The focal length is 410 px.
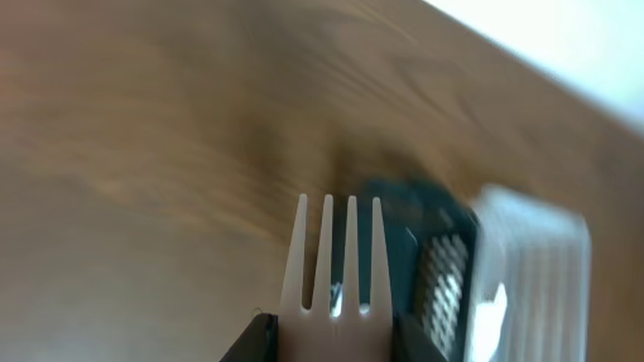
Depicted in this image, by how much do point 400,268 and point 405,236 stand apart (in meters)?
0.034

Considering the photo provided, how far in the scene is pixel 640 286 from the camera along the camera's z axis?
0.556m

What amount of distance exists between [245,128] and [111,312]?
0.196 metres

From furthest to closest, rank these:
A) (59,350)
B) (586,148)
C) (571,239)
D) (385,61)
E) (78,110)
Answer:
(586,148), (385,61), (571,239), (78,110), (59,350)

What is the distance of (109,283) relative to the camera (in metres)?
0.327

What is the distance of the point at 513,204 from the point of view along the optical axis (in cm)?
39.5

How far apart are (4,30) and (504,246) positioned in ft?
1.740

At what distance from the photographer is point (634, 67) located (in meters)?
0.526

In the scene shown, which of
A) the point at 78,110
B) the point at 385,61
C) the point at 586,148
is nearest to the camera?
the point at 78,110

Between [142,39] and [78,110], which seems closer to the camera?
[78,110]

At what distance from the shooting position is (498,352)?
440 mm

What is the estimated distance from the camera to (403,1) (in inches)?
19.62

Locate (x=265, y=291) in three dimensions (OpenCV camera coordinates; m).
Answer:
(-0.051, 0.101, 0.371)

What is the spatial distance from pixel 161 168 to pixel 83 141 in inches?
2.52

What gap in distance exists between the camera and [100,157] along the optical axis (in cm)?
34.4

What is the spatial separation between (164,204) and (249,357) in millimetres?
309

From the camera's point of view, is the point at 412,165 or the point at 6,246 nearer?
the point at 6,246

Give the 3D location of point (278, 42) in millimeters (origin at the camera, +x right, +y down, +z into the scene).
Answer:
(-45, -143, 426)

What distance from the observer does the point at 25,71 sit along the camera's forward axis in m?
0.336

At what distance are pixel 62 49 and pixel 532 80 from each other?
1.796ft

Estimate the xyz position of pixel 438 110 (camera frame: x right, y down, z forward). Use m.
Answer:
(0.138, -0.083, 0.486)

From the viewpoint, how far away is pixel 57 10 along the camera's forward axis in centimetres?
35.4

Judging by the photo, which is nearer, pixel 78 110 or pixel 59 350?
pixel 59 350
